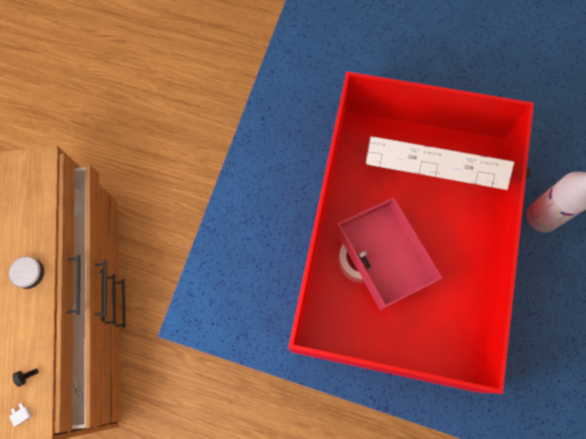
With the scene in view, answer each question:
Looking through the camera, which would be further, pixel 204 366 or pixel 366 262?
pixel 204 366

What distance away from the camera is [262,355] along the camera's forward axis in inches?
48.39

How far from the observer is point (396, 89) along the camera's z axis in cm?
123.7

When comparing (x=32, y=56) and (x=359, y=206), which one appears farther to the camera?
(x=32, y=56)

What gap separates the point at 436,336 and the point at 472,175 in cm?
36.1

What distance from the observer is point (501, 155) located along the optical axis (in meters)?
1.334

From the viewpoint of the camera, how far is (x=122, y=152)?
217.3 centimetres

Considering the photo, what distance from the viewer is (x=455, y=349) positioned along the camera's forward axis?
47.78 inches

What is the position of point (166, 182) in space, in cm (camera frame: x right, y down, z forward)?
(-48.0, -14.0, 213.1)

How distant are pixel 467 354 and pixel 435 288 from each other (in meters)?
0.154

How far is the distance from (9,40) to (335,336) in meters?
1.955

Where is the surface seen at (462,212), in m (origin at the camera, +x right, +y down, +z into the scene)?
(0.392, -0.016, 1.299)

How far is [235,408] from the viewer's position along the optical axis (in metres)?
1.893

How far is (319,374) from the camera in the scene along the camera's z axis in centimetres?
121.3

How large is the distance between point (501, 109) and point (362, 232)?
40.4cm

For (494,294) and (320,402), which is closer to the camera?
(494,294)

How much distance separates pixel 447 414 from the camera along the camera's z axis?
1.180 m
